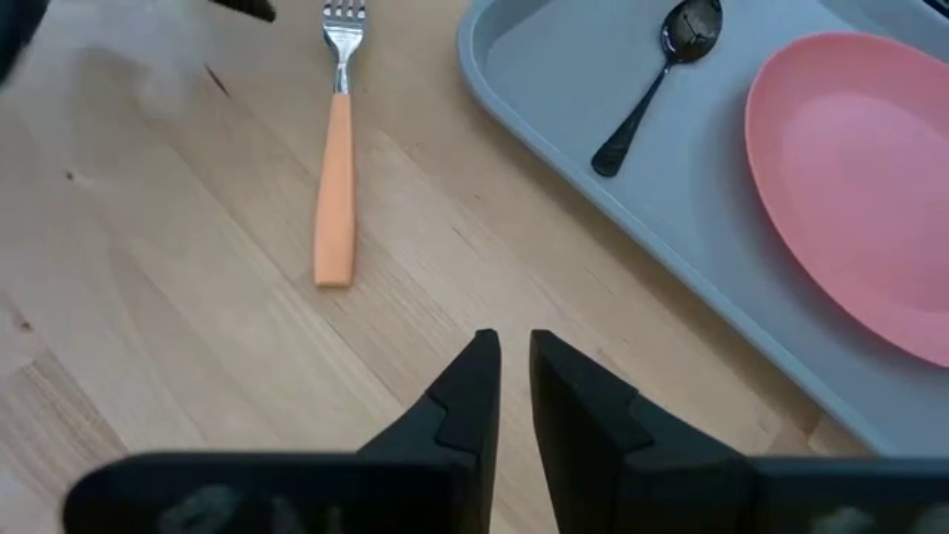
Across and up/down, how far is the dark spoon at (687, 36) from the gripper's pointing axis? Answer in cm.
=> Right: 13.7 cm / up: 9.0 cm
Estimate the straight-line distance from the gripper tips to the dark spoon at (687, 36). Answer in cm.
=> About 31.6 cm
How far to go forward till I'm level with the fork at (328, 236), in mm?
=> About 139 mm
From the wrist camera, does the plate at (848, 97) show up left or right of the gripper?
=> Right
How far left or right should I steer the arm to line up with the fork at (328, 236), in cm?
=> Left: 8.5 cm
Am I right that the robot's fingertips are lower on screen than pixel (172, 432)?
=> No
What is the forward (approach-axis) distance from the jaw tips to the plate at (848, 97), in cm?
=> About 27.2 cm
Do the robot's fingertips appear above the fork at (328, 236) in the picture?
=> No
